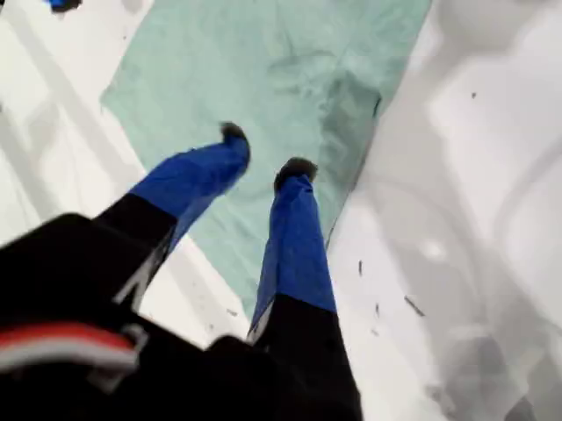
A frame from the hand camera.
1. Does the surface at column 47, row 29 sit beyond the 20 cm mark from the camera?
Yes
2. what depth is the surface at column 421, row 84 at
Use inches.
10 in
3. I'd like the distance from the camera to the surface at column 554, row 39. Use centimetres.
22 cm
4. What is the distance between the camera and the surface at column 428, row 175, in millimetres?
270 mm
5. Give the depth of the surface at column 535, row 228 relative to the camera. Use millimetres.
244 mm
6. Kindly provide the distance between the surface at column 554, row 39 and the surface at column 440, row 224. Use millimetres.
116 mm
